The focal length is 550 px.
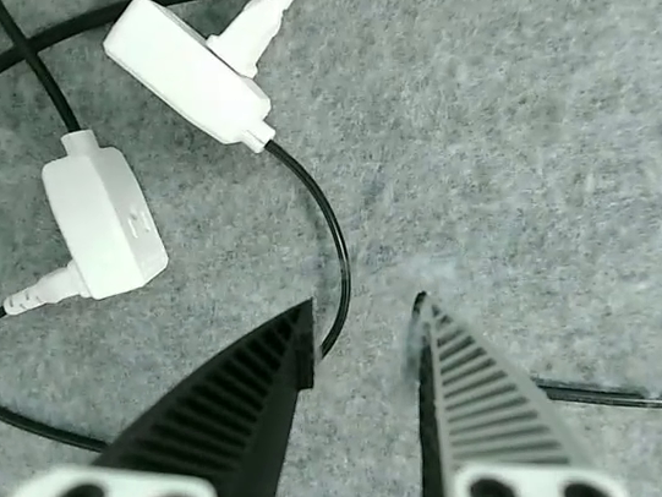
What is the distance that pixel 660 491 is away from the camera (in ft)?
0.709

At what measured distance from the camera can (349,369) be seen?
216 millimetres

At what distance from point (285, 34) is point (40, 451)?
204mm

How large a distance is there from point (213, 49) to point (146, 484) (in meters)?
0.127

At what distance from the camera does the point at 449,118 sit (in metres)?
0.184

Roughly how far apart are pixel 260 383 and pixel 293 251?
0.338ft

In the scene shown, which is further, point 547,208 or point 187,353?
point 187,353

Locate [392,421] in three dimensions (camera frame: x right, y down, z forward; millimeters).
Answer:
(24, 68, 220)

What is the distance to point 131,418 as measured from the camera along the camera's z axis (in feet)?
0.771

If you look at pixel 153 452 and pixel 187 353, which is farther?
pixel 187 353

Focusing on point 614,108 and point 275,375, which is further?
point 614,108

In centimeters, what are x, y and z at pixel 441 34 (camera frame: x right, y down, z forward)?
(3.5, -6.9, 17.7)

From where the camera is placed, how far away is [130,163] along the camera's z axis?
7.96 inches

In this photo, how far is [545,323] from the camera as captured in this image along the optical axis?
20.1cm

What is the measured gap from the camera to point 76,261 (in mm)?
186

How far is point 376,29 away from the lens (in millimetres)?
179

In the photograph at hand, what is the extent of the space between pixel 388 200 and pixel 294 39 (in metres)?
0.063
